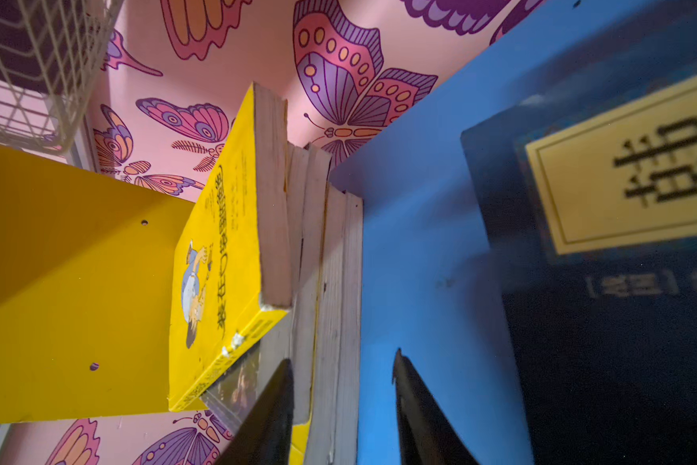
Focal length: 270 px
Prompt: Would cropping away the right half of this picture keep the yellow book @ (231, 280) in view?
Response: yes

Prompt: Is it false that the yellow book sits left of the photo's centre?
Response: no

